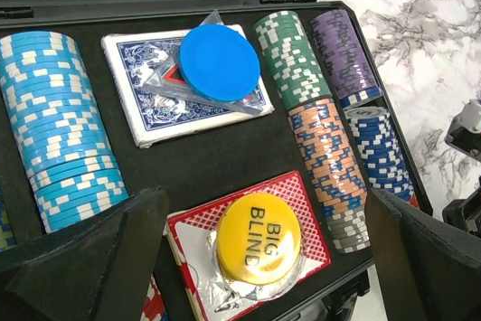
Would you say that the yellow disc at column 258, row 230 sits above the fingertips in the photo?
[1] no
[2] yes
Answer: [1] no
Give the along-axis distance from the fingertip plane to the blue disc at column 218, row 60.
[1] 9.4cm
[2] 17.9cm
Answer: [1] 9.4cm
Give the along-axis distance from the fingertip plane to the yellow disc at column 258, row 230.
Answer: 1.1cm
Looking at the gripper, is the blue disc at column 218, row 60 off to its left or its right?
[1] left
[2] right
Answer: [1] left
